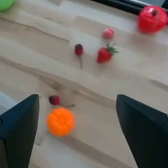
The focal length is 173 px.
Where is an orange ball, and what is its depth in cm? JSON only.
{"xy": [60, 120], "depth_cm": 31.3}
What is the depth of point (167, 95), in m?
0.343
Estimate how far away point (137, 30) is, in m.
0.396
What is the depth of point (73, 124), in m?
0.317
